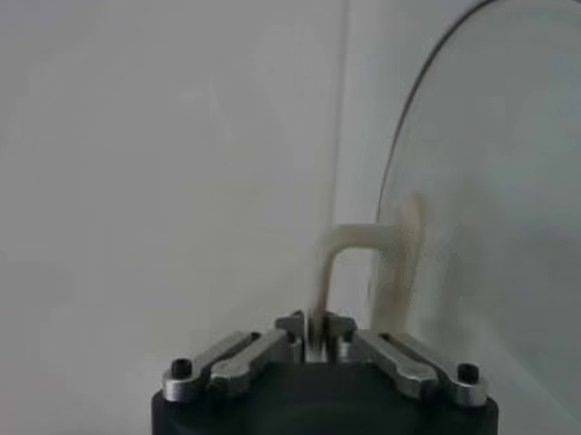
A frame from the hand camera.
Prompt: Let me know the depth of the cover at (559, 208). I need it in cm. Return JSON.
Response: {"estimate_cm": 15.9}

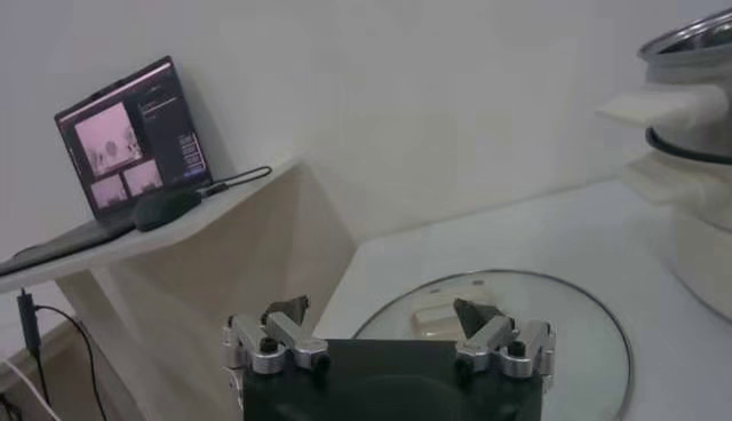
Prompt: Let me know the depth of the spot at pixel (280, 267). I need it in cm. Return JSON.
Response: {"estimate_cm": 83.5}

